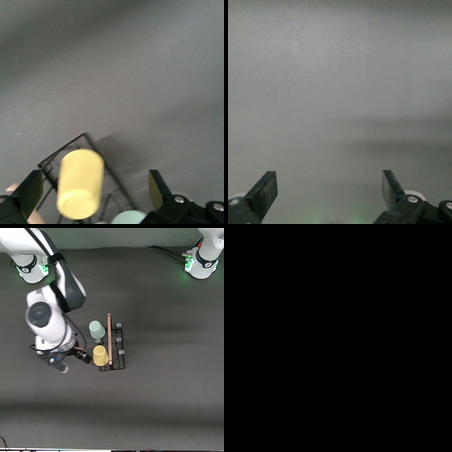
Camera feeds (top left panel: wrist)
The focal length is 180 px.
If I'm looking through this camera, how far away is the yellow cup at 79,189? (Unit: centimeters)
I'd estimate 24.4 centimeters.
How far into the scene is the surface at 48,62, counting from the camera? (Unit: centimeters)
Estimated at 37.3 centimeters.
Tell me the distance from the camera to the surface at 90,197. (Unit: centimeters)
The depth is 24.3 centimeters.
